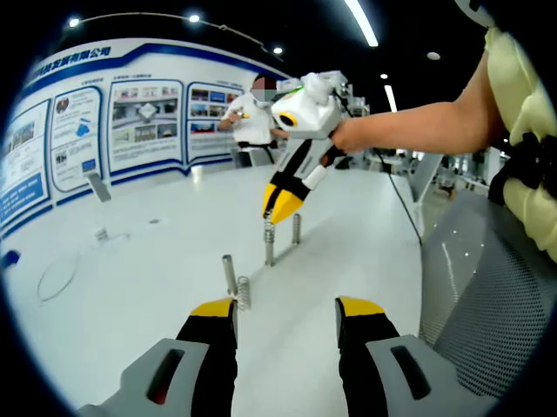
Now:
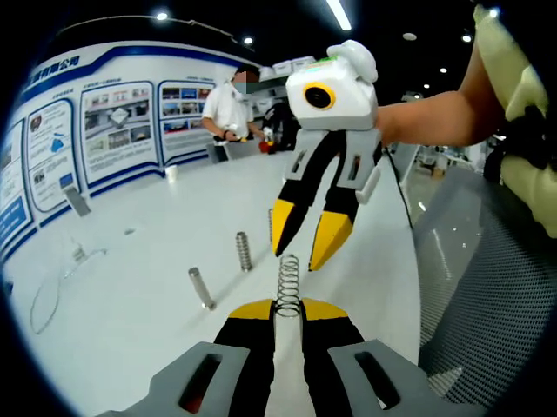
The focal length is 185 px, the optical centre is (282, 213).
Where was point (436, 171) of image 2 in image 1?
[453, 194]
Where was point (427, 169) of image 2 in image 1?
[445, 192]
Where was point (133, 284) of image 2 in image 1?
[157, 267]
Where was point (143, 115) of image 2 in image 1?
[171, 113]
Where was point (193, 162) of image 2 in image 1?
[217, 164]
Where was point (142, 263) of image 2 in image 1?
[167, 250]
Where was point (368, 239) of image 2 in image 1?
[381, 249]
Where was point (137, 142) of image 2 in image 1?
[163, 138]
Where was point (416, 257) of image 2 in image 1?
[423, 269]
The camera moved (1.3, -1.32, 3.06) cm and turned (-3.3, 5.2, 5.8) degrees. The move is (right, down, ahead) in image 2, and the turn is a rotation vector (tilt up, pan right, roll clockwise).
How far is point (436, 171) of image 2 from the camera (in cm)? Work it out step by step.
Same point in image 1: (453, 194)
Lens distortion: too large to triangulate
Depth: about 364.1 cm
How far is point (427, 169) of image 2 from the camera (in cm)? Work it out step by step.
Same point in image 1: (445, 192)
Lens distortion: too large to triangulate
Depth: about 386.0 cm
